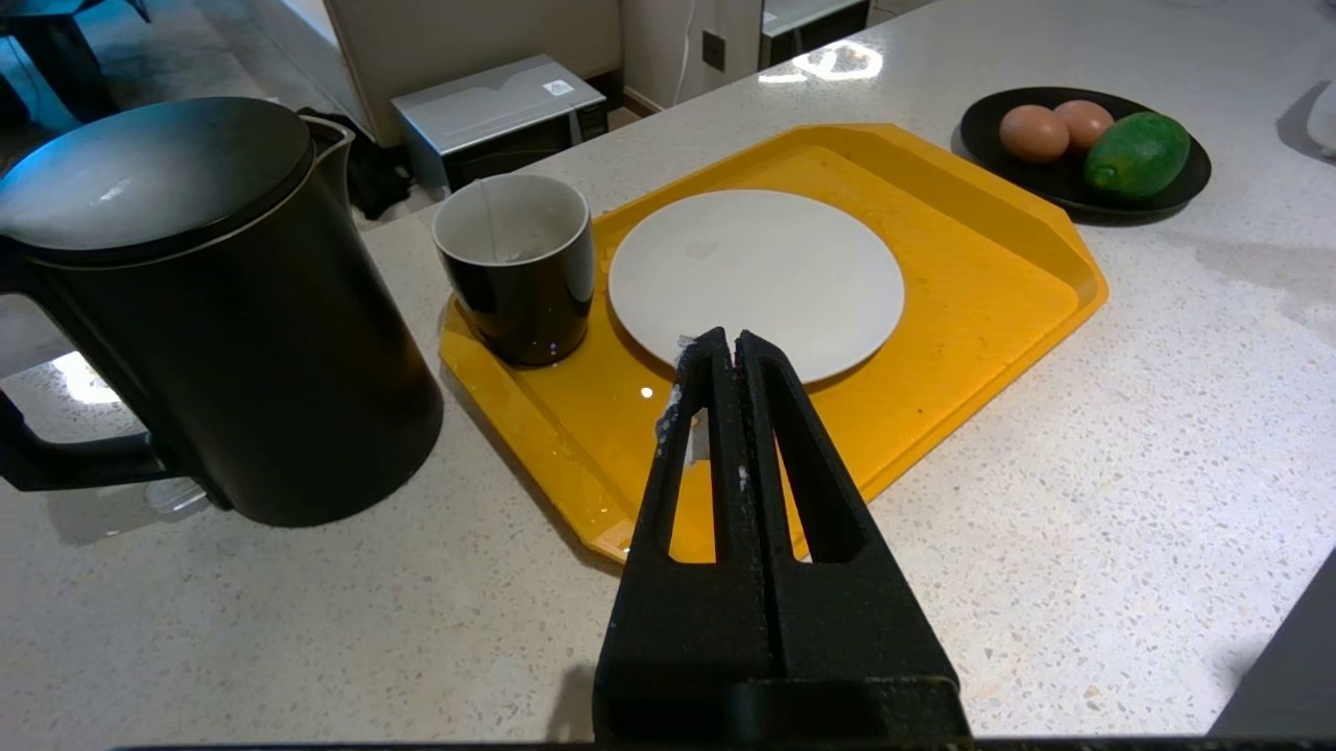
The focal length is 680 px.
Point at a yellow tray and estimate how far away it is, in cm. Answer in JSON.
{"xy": [981, 271], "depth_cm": 50.4}
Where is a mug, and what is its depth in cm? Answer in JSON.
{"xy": [517, 267], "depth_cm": 36.6}
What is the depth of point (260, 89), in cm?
235.9
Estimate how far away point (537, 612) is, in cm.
34.1
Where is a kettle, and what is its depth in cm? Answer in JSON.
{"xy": [209, 303], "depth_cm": 26.8}
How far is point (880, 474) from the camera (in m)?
0.387
